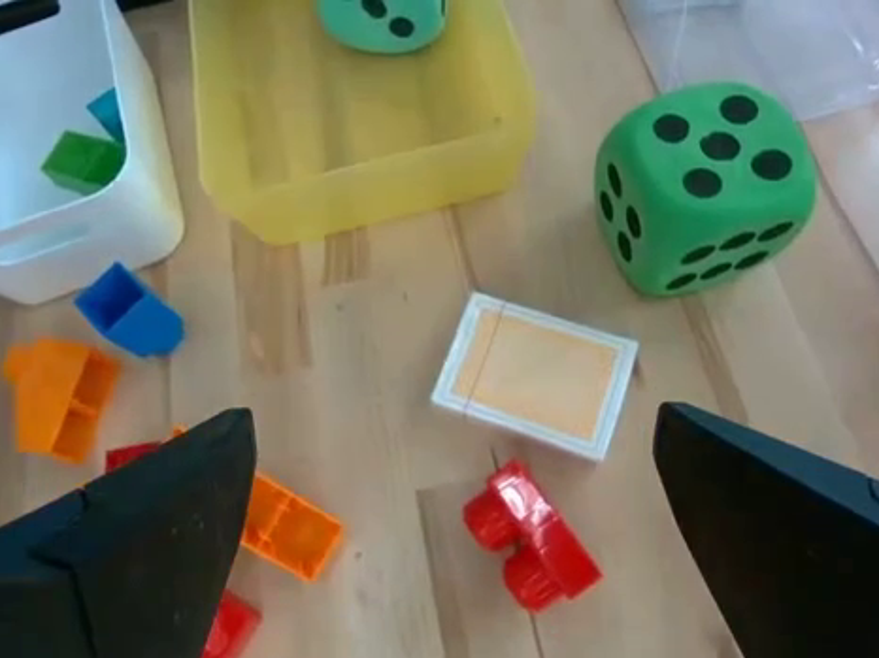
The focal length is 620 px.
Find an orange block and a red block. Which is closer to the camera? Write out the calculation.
Orange block: pixel (61, 374), depth ≈ 33.7 cm
Red block: pixel (551, 568), depth ≈ 27.0 cm
Comparison: 27.0 < 33.7
Answer: red block
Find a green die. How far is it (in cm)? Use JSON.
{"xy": [706, 176], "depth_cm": 27.6}
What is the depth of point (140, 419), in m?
0.355
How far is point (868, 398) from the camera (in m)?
0.307
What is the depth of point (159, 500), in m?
0.073
